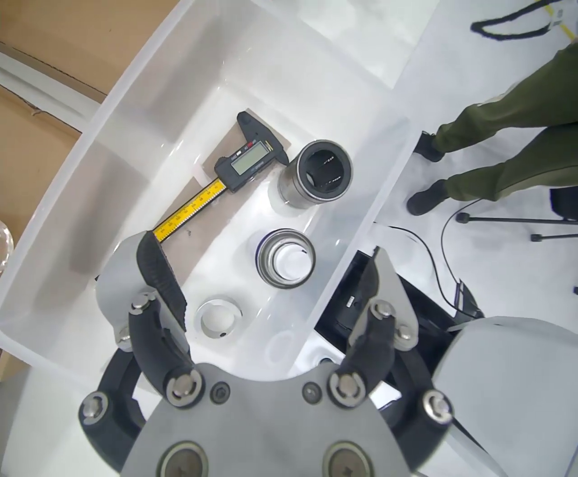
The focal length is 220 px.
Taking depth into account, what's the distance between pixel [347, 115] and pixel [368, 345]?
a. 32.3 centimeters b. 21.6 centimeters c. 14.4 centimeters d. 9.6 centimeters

b. 21.6 centimeters

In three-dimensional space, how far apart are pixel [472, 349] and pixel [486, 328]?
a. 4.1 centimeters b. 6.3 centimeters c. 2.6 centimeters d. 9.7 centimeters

a. 4.1 centimeters

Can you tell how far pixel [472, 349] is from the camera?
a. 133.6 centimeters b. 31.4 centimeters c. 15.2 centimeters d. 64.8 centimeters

b. 31.4 centimeters

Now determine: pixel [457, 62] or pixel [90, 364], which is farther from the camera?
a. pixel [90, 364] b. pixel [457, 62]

b. pixel [457, 62]

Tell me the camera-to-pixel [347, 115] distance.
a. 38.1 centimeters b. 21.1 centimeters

b. 21.1 centimeters

